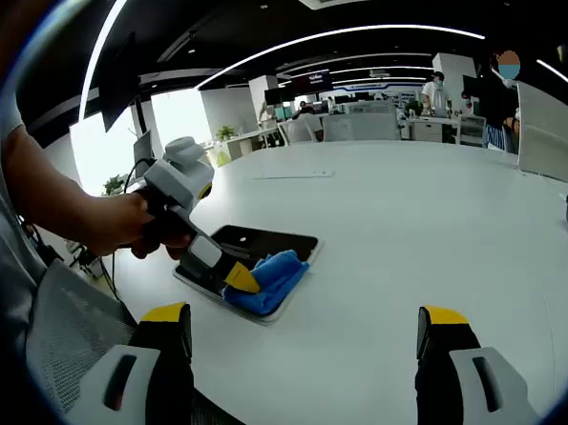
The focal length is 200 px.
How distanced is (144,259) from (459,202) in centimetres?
69.6

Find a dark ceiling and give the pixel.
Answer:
[263,20]

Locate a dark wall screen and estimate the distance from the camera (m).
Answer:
[313,81], 4.115 m

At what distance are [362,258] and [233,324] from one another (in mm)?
186

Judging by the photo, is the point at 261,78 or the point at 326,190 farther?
the point at 261,78

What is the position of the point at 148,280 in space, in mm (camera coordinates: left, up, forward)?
(253, -124, 296)

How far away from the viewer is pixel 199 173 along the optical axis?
7.80 inches

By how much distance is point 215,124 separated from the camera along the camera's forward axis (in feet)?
15.729

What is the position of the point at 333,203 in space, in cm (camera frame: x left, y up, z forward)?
(-10.1, 1.9, 40.2)

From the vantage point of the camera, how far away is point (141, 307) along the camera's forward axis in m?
0.239

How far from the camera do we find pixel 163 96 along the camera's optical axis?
3504mm

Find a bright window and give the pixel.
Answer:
(182, 115)

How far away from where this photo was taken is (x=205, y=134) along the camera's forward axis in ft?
15.242

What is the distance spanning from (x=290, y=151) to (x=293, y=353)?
89.9 cm

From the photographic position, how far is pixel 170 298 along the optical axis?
25.2 centimetres

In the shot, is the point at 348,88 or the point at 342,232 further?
the point at 348,88

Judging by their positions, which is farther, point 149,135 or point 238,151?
point 238,151

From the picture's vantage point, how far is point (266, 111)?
13.368 feet

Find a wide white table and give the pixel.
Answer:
(426, 206)

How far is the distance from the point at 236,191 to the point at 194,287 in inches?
14.65

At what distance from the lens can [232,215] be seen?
1.466 ft
